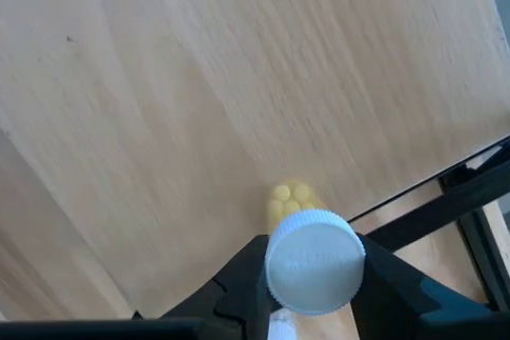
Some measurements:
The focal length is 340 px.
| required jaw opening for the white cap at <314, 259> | 25 mm |
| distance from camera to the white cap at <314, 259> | 86 mm |
